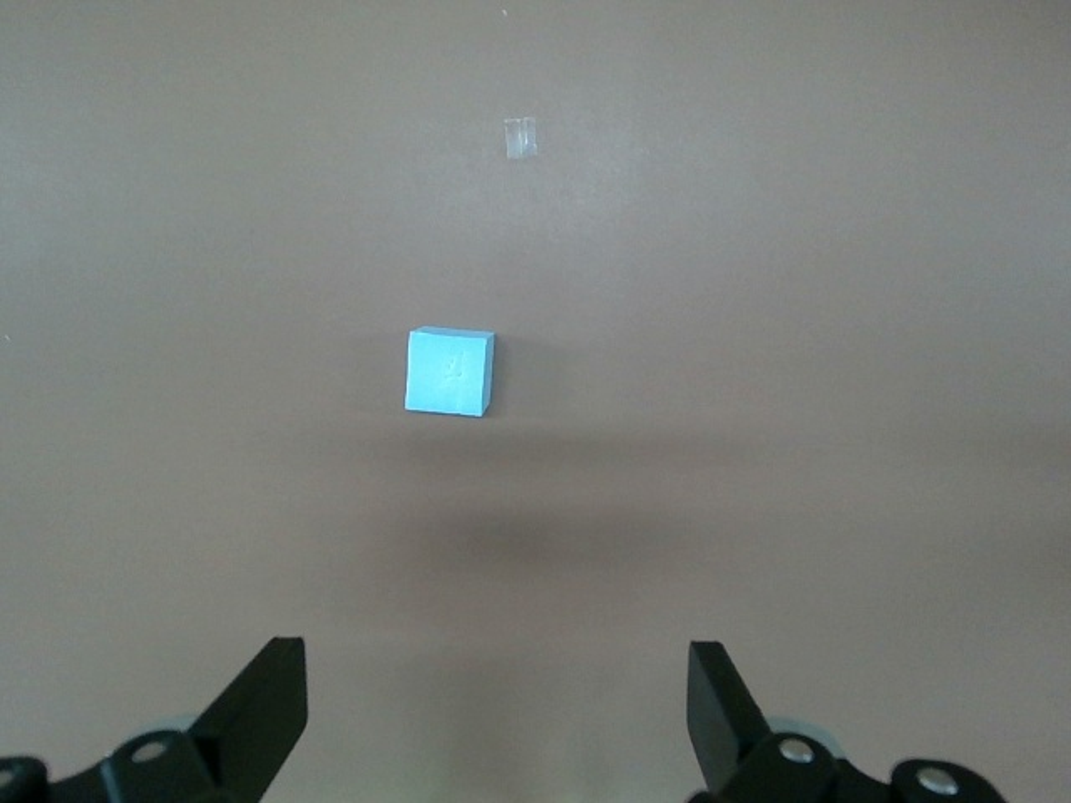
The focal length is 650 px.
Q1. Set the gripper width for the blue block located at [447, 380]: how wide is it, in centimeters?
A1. 6.3

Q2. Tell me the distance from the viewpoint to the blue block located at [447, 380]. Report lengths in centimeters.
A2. 49.7

